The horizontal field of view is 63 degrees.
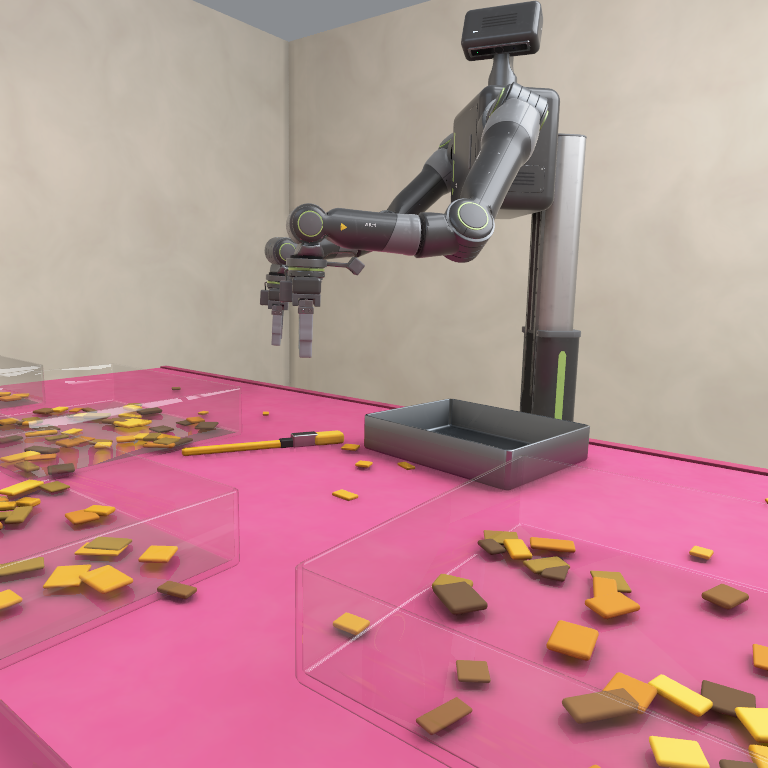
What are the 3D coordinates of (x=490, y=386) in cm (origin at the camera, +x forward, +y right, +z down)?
(325.7, 55.6, 1.3)

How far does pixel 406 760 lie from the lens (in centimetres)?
38.3

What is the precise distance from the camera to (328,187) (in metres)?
3.756

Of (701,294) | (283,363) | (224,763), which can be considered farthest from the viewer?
(283,363)

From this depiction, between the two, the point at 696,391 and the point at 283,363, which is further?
the point at 283,363

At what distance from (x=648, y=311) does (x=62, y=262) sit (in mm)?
2670

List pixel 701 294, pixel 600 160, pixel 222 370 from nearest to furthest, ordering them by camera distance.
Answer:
pixel 701 294, pixel 600 160, pixel 222 370

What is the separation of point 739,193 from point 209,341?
2.721 metres

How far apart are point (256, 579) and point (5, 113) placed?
283.7cm

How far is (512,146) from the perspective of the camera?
1.205 meters

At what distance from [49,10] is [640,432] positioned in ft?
10.533

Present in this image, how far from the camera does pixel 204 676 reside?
1.506 feet

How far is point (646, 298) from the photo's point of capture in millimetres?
2741

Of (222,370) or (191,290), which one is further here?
(222,370)

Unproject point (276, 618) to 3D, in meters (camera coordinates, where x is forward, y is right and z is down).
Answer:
(0.539, -0.093, 0.203)

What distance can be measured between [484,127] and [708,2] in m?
1.799

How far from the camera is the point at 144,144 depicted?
123.79 inches

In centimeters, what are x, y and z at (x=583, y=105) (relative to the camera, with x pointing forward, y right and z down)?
(280.3, 89.7, -125.2)

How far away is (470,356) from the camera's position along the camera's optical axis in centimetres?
330.8

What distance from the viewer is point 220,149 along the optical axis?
3509 millimetres

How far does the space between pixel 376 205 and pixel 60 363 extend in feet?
6.078

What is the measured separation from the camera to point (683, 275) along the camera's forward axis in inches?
103.95

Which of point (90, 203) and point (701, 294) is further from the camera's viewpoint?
point (90, 203)
